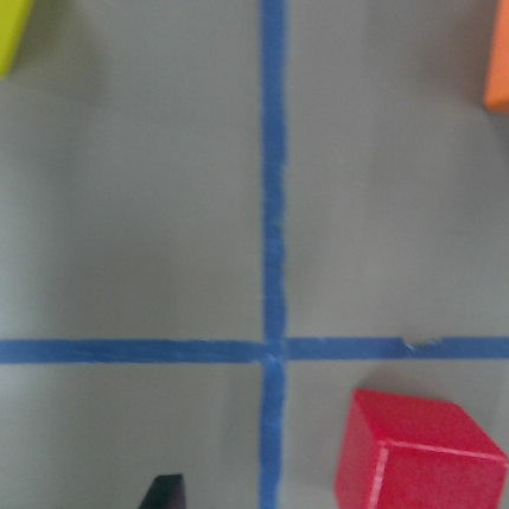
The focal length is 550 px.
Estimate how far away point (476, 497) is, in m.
0.20
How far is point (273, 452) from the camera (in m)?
0.24
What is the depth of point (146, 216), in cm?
21.1
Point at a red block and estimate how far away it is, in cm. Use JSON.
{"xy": [422, 473], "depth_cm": 19.3}
